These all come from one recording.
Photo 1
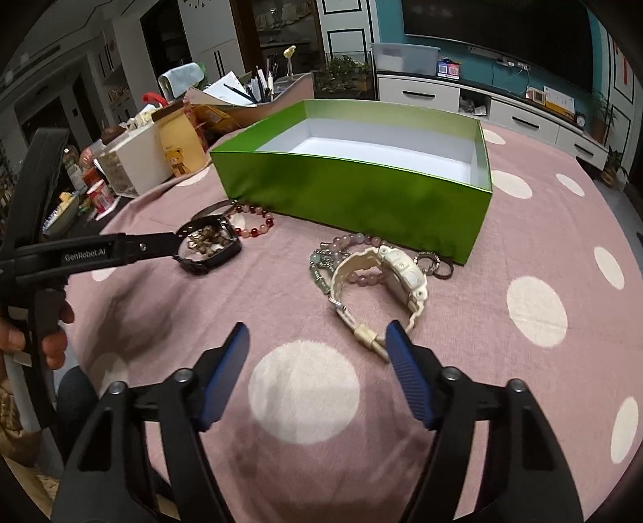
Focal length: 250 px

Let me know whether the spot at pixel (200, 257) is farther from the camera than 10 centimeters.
Yes

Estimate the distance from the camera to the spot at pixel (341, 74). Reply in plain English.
Approximately 154.0 centimeters.

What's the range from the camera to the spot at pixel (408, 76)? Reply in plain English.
I'd say 128.5 centimeters.

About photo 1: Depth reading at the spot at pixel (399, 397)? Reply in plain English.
13.0 centimeters from the camera.

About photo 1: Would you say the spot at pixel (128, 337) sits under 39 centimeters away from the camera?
Yes

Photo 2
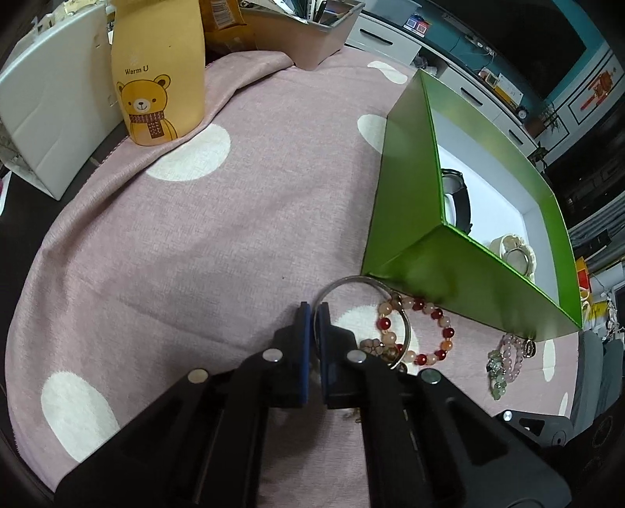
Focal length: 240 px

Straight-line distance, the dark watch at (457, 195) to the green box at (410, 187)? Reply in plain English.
roughly 10.4 centimeters

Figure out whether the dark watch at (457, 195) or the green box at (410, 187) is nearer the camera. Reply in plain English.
The green box is nearer the lens.

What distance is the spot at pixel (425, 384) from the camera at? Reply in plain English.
Somewhere near 5.9 centimeters.

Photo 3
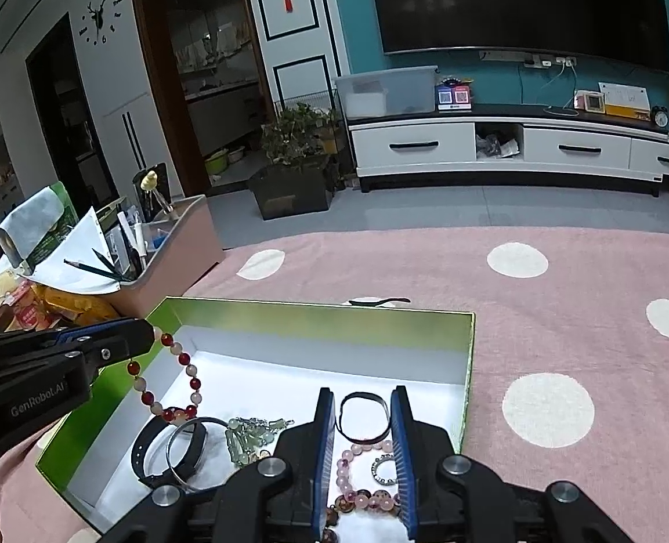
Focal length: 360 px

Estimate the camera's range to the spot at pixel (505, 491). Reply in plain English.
I'd say 6.0 centimeters.

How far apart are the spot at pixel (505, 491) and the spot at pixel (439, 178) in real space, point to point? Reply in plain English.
They're about 183.2 centimeters apart.

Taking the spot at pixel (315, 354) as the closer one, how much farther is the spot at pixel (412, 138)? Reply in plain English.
by 133.5 centimeters

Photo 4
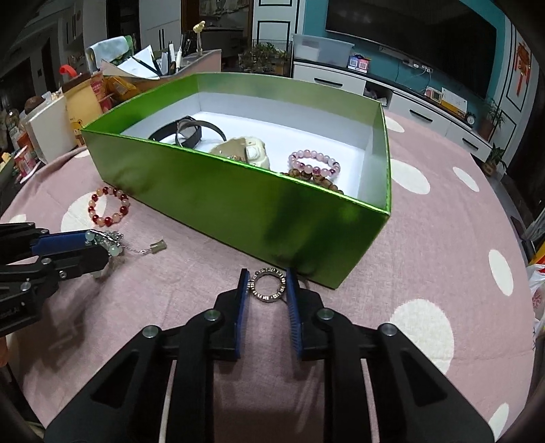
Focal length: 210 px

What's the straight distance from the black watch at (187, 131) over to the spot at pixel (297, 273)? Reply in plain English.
I get 21.3 centimeters.

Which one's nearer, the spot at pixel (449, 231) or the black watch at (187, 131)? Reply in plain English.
The spot at pixel (449, 231).

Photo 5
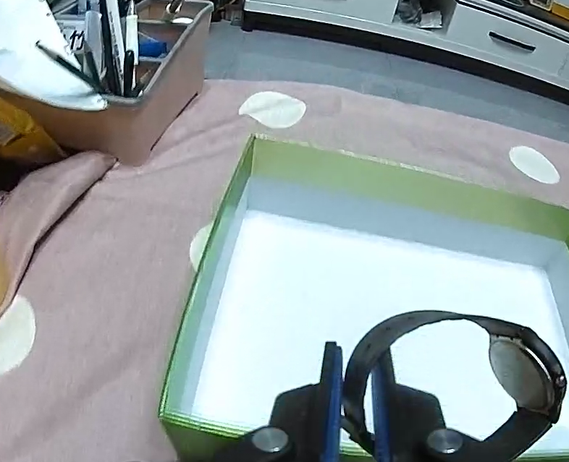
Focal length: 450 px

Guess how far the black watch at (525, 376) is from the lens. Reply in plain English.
Maybe 12.3 centimeters.

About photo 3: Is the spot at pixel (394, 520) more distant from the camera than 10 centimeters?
Yes

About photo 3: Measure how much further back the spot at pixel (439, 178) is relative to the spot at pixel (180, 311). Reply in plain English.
About 142.2 centimeters.

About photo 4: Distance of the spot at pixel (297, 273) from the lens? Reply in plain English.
Around 13.3 centimeters.

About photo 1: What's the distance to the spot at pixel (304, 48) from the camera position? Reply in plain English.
The depth is 274.1 centimeters.

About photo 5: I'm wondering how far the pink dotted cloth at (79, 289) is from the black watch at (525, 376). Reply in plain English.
approx 27.4 centimeters

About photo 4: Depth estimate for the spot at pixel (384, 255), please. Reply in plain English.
Approximately 14.9 centimeters.

